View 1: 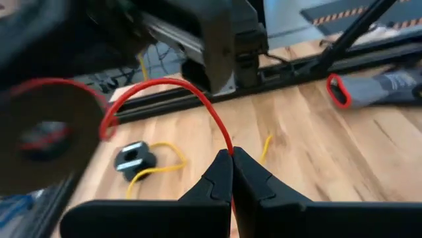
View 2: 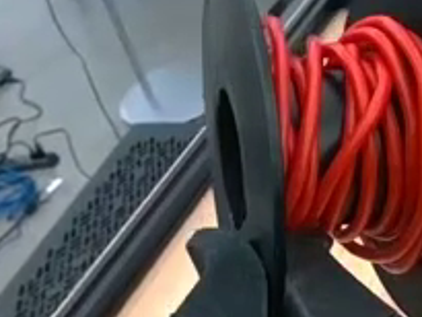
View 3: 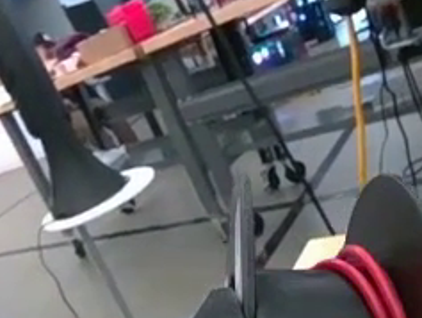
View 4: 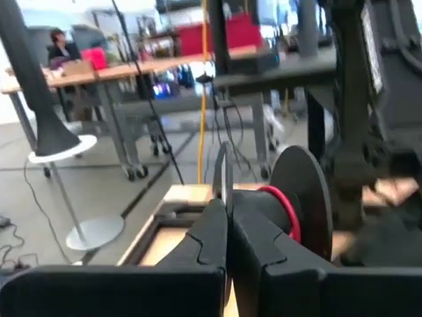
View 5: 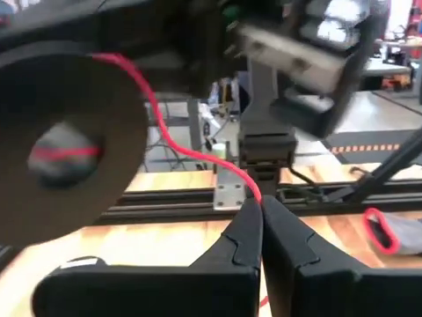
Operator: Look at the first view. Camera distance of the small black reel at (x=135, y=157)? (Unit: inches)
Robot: It's roughly 14.7in from the lens.
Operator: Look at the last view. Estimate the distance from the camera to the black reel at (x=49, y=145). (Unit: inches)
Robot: It's roughly 3.6in from the lens.
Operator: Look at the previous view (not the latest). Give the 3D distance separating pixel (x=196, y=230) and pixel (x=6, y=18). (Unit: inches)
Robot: It comes to 69.7in.
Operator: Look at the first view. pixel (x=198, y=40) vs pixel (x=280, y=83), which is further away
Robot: Probably pixel (x=280, y=83).
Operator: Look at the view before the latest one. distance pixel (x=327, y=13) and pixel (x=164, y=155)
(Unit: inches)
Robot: approx 108.9in
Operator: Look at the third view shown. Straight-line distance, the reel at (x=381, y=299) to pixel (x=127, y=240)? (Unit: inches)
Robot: It comes to 128.3in.
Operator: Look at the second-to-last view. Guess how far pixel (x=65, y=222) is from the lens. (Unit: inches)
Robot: The depth is 83.4in.
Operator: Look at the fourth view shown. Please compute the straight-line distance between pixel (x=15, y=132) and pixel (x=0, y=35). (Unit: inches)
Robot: 161.0in
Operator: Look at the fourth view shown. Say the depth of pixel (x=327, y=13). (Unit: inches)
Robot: The camera is 14.9in from pixel (x=327, y=13).
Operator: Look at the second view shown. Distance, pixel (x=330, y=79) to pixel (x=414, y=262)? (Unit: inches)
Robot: Somewhere around 1.3in.
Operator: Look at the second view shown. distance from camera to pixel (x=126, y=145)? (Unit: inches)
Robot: I'd estimate 34.1in.
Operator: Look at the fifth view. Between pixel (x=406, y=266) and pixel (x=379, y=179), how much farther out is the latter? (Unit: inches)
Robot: Around 3.2in, I think.
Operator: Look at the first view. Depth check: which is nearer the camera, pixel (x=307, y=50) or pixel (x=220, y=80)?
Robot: That's pixel (x=220, y=80).
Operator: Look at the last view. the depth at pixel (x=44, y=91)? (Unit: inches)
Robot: Pixel (x=44, y=91) sits about 3.3in away.
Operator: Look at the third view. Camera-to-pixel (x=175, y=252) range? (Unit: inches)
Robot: Its depth is about 112.9in.
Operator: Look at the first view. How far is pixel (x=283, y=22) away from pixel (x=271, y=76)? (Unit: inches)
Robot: Best guess: 88.5in.
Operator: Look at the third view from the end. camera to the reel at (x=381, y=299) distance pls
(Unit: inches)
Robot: Maybe 4.6in.
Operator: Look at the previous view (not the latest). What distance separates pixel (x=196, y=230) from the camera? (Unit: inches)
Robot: 2.9in.
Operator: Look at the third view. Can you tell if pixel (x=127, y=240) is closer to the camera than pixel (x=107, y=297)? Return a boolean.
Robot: false
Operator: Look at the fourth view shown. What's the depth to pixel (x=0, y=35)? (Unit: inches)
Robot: It's roughly 54.3in from the lens.
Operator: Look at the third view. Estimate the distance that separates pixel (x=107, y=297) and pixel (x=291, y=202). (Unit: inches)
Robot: Straight line: 39.1in.
